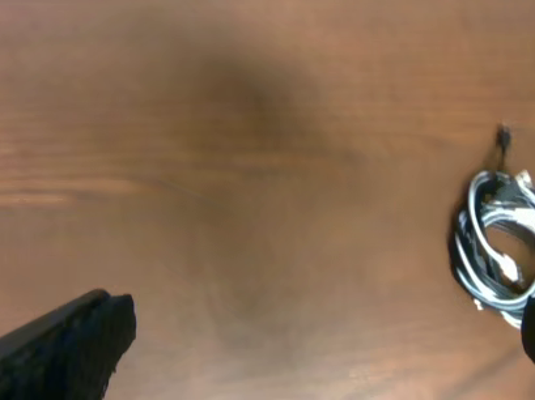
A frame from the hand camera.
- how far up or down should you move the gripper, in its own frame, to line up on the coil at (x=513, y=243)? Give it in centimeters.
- Down by 15.9 cm.
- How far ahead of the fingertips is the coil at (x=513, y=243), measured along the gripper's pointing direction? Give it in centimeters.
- 24.0 cm.
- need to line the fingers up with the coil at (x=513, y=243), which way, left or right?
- Right.
